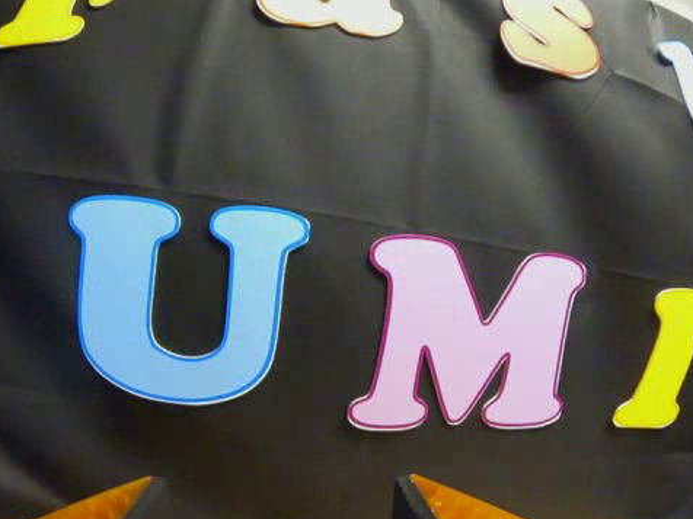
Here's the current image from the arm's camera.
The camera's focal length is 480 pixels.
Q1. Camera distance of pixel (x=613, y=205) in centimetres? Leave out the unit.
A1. 71.0

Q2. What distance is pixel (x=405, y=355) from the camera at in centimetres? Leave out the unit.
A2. 65.6

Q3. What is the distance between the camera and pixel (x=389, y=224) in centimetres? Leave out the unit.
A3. 66.7

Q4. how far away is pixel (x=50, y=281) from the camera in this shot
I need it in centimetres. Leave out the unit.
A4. 57.4

